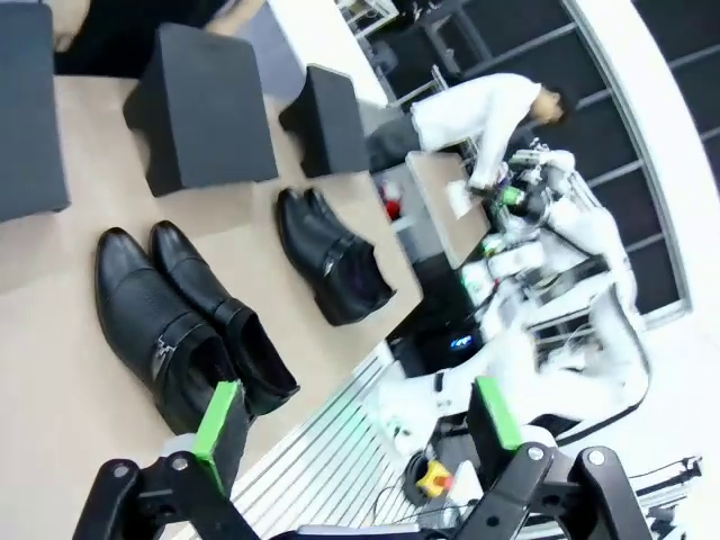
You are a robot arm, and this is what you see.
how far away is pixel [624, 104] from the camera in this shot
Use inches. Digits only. 112.1
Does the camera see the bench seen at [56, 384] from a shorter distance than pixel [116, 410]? yes
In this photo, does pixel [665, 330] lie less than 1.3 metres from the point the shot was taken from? no
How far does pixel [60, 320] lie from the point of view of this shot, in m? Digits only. 0.345
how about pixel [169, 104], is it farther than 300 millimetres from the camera yes
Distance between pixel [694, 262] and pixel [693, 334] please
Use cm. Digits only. 65.4
